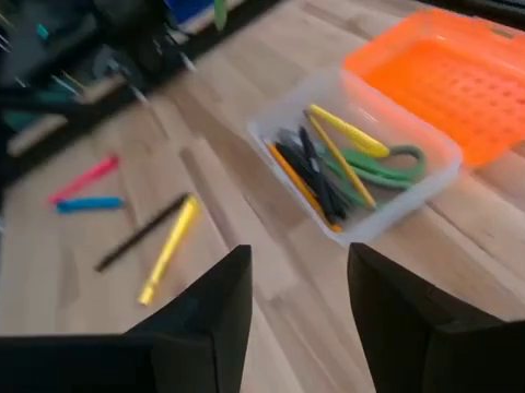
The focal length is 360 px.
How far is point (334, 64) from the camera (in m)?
0.489
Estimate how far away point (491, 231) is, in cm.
28.1
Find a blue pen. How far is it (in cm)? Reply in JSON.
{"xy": [69, 206], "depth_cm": 52.1}
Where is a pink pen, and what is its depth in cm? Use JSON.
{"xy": [108, 164], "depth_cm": 55.5}
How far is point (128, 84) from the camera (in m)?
0.663
